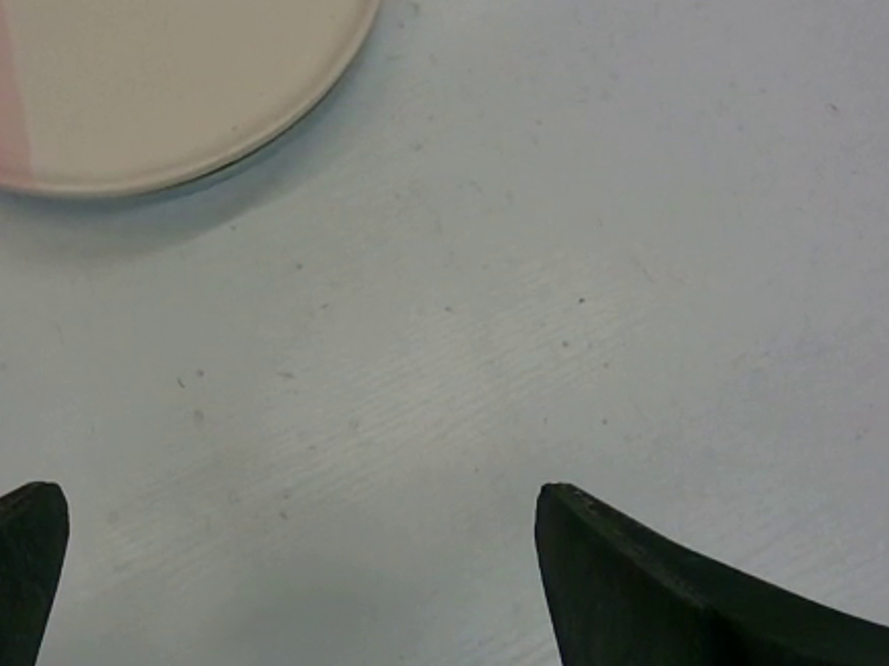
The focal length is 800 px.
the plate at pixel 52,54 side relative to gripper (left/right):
left
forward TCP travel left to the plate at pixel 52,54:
20 cm
